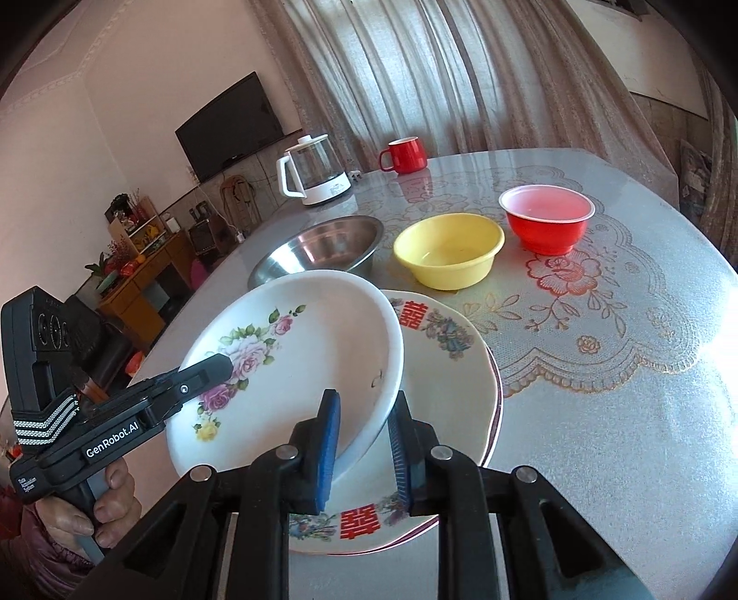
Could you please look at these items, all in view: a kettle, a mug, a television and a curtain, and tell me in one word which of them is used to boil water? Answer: Kettle
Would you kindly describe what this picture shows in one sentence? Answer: A gripper is holding a flower-decorated white dish over a stack of plates on a table, with several bowls, a mug and a kettle behind it and a second, hand-held gripper at the left.
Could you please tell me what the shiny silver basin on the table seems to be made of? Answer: The silver basin seems to be made of metal, probably stainless steel.
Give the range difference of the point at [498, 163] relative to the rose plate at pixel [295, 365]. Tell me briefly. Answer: The point at [498, 163] is farther by 36.6 centimetres.
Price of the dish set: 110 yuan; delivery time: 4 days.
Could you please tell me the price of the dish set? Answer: The price of the dish set is 110 yuan.
